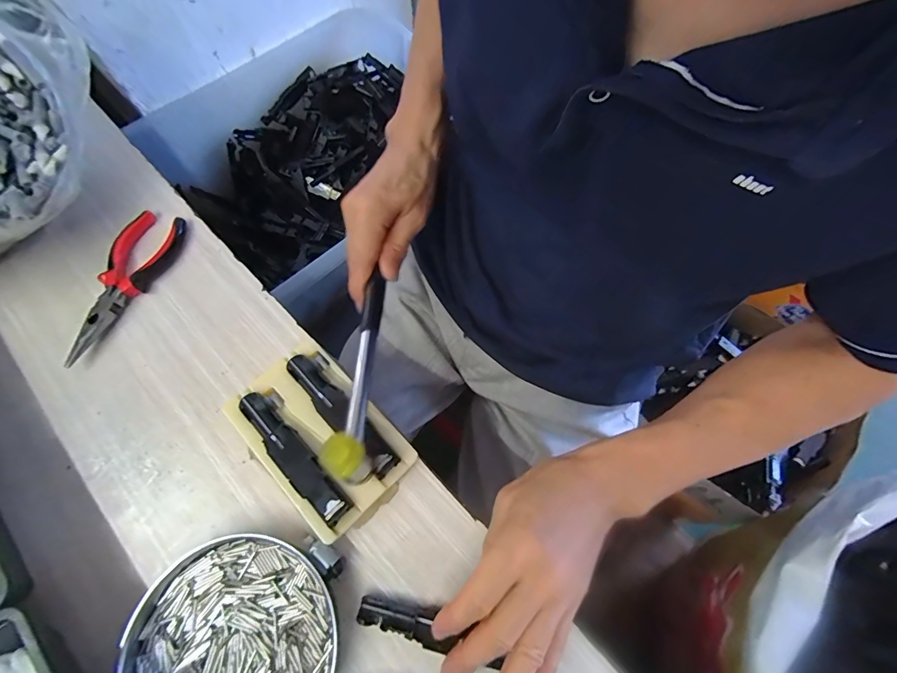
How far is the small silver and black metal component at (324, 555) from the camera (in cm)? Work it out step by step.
Edge pixels: (308, 536), (338, 577)
Real size parallel to the image plane ≈ 3.6 cm
Apparent size = √((338 - 308)² + (577 - 536)²) = 51 px
Focal length ≈ 390 px
Depth = focal length · real size / apparent size = 390 · 3.6 / 51 = 27.5 cm
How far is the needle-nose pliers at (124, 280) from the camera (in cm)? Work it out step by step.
Edge pixels: (187, 228), (64, 361)
Real size parallel to the image plane ≈ 16.7 cm
Apparent size = √((187 - 64)² + (361 - 228)²) = 181 px
Depth = focal length · real size / apparent size = 390 · 16.7 / 181 = 36.0 cm
